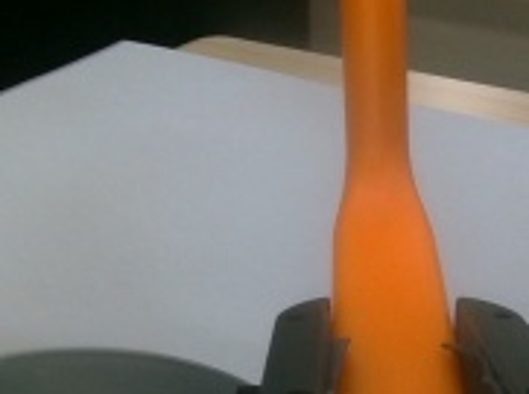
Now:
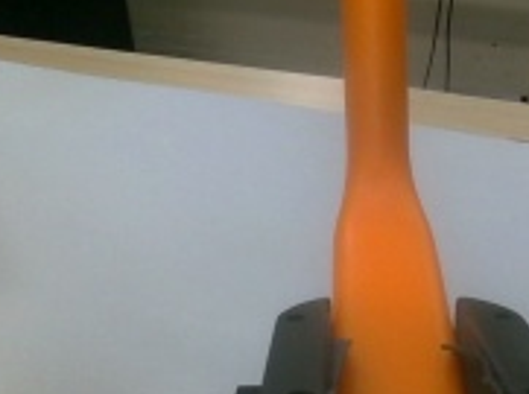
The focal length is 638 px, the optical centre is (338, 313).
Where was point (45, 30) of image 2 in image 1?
[232, 27]
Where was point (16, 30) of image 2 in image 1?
[207, 26]
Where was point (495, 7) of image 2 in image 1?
out of view
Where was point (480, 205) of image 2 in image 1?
out of view
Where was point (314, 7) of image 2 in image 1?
[494, 14]
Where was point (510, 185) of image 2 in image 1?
out of view
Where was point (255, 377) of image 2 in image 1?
out of view
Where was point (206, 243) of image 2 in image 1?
out of view
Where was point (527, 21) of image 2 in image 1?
out of view
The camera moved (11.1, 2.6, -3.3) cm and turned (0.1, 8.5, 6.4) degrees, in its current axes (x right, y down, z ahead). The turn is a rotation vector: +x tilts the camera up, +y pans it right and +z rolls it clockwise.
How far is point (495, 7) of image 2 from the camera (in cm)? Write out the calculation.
Match in image 1: out of view, so can't triangulate
Estimated depth ~ 130.8 cm
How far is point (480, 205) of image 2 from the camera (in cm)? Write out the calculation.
Match in image 1: out of view, so can't triangulate
Estimated depth ~ 31.4 cm
